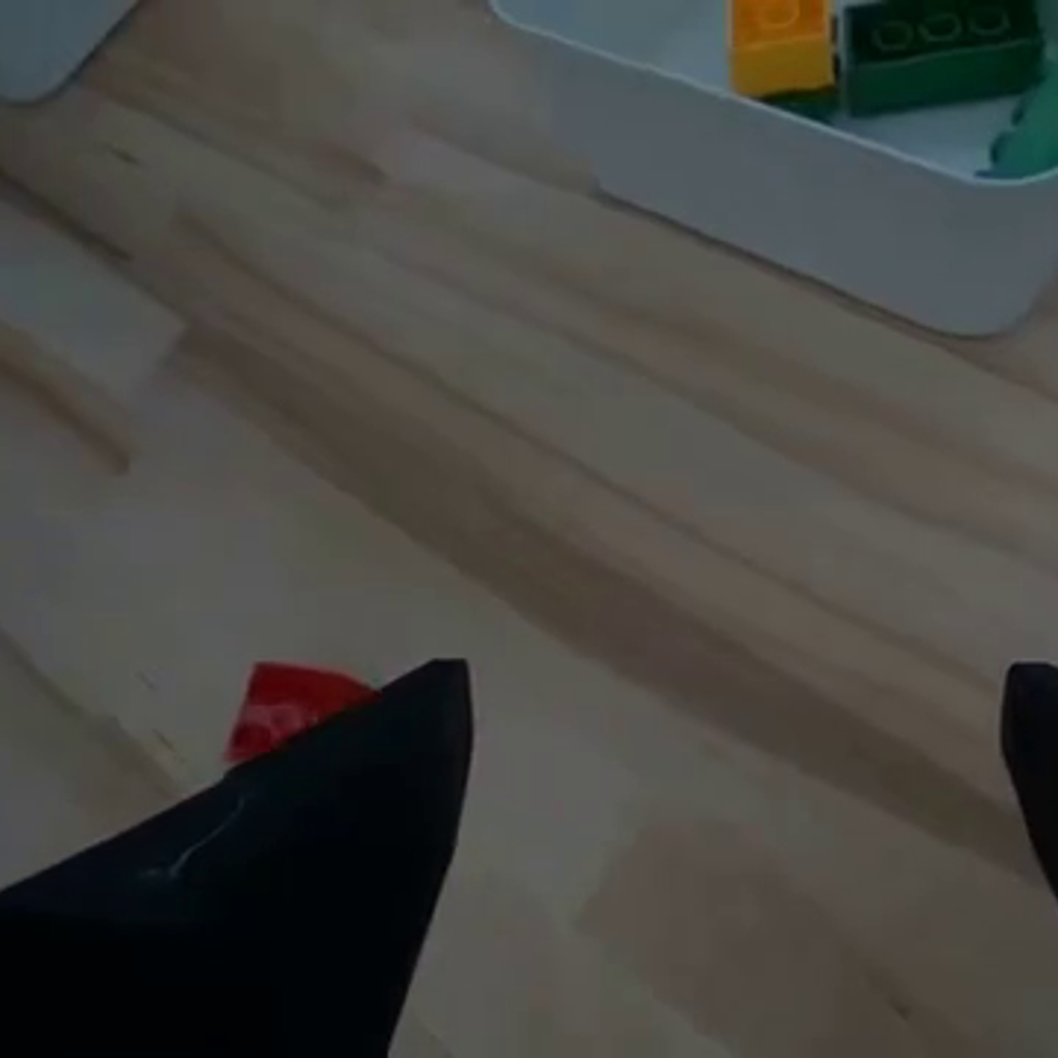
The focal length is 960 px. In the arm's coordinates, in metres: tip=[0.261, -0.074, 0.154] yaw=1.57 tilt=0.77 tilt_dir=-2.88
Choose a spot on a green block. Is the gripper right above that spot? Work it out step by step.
Green block: at (944, 54)
Where the gripper would land: (849, 821)
Error right in the image ≈ 0.053 m
Error up in the image ≈ 0.247 m
Image right, in the arm's axes = (cos(yaw), sin(yaw)) = (cos(1.57), sin(1.57)) = (0.001, 1.000)
Image up, in the arm's axes = (-sin(yaw), cos(yaw)) = (-1.000, 0.001)
Move = error right × image right + error up × image up = 0.053 × (0.001, 1.000) + 0.247 × (-1.000, 0.001) = (-0.247, 0.053) m
Target = tip + move = (0.261, -0.074) + (-0.247, 0.053) = (0.014, -0.021) m
Distance to move = √((-0.247)² + 0.053²) = 0.253 m
Lined up (within 0.02 m)? 0.253 ≥ 0.02, so no
